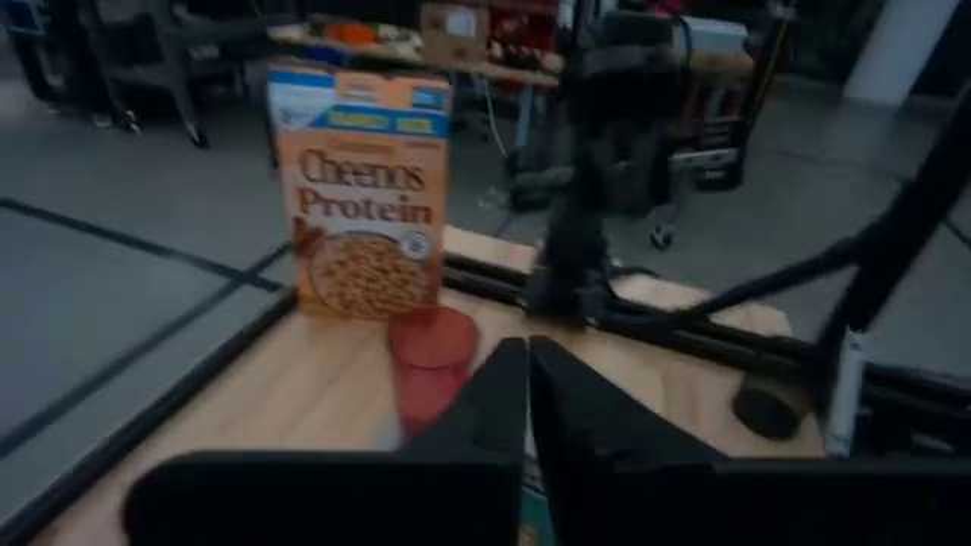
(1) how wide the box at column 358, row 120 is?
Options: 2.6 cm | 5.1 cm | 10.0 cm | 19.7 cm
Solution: 19.7 cm
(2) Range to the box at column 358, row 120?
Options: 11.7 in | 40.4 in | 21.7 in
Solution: 21.7 in
